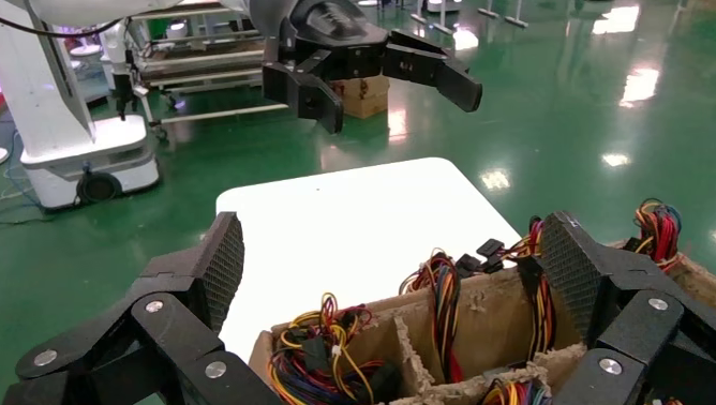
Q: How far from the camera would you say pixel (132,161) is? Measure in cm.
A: 223.6 centimetres
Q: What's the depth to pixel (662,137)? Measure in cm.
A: 258.4 centimetres
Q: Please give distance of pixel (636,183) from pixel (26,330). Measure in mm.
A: 2591 millimetres
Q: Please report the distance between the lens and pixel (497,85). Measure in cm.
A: 331.2 centimetres
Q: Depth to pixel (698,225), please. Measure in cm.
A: 193.5 centimetres
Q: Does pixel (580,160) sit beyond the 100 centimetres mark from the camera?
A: yes
